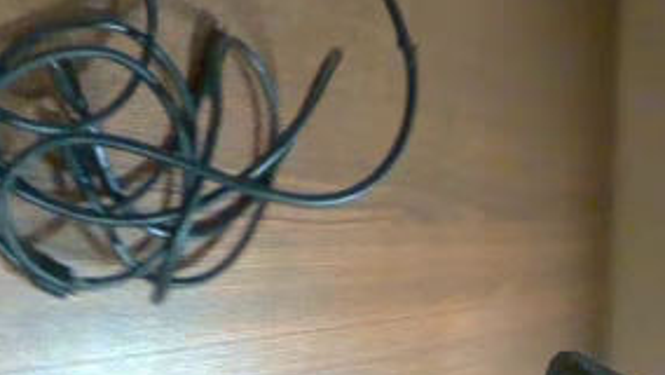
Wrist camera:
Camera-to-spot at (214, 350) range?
Roughly 0.452m.
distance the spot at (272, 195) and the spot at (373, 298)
Roughly 0.194m.
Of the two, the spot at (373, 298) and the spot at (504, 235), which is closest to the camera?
The spot at (373, 298).
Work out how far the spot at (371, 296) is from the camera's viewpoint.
Roughly 0.579m.
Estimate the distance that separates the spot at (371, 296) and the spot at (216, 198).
Roughly 0.184m.
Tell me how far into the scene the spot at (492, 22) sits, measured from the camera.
Roughly 0.707m.
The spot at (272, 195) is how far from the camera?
Roughly 0.411m.
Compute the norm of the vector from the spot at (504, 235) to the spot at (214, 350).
Roughly 0.372m.
